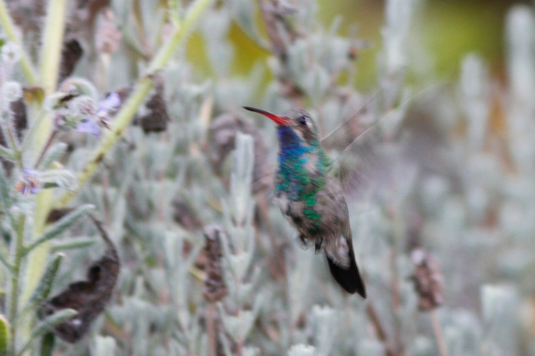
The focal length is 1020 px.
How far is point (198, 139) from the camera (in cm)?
51.1
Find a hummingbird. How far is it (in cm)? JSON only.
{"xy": [314, 196], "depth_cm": 45.7}
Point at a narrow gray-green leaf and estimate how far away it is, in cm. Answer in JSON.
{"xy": [60, 225], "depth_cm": 36.7}
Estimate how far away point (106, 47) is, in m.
0.45
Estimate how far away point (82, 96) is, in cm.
36.5
